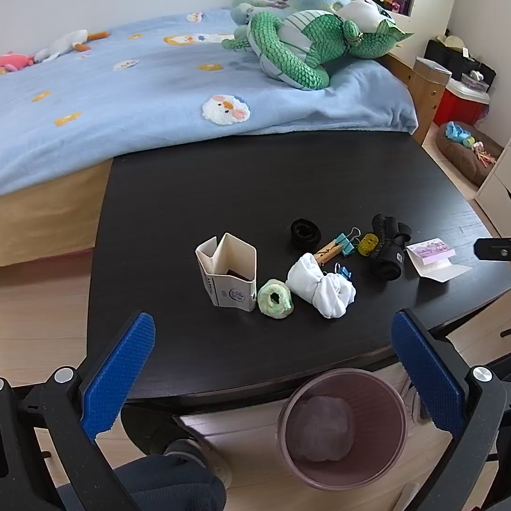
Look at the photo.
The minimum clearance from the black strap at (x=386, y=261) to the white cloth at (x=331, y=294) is 4.6 cm.
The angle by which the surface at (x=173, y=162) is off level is 0°.
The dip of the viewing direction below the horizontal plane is 56°.
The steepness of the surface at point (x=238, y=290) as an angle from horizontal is 89°.
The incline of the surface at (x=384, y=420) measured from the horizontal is 86°.
